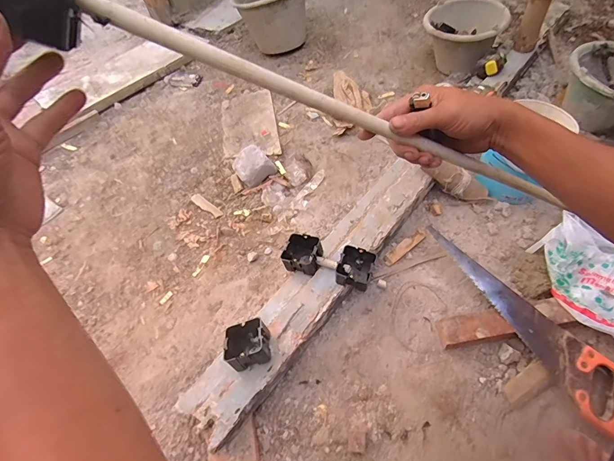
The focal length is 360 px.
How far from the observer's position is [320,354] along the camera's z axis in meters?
0.703

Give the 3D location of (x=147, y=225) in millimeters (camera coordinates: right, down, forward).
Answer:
(-434, -14, 1032)

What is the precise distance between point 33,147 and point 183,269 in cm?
63.6

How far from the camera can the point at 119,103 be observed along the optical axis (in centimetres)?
140.7

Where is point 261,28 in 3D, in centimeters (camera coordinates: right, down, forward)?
(-16.5, -75.2, 134.5)

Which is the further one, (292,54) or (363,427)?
(292,54)

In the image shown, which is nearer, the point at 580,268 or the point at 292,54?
the point at 580,268

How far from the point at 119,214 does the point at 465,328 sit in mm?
960

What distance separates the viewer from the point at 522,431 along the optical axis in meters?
0.591

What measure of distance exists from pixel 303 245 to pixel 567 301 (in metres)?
0.527

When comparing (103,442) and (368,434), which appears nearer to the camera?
(103,442)

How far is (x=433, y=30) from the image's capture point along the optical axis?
1.104 meters

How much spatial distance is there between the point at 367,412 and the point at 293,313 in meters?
0.221

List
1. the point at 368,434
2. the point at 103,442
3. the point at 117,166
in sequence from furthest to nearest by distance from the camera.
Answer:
1. the point at 117,166
2. the point at 368,434
3. the point at 103,442

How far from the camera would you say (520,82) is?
3.564 feet

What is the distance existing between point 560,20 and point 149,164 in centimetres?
159.4

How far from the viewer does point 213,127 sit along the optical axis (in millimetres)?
1240

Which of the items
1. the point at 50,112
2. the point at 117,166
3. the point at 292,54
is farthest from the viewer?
the point at 292,54

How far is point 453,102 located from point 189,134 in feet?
3.476

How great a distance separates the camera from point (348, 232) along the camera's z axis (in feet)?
2.641

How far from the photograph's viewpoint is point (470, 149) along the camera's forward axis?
40.4 centimetres

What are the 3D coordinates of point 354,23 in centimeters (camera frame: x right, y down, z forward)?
(21.2, -90.8, 154.5)

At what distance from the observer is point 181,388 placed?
2.385 ft
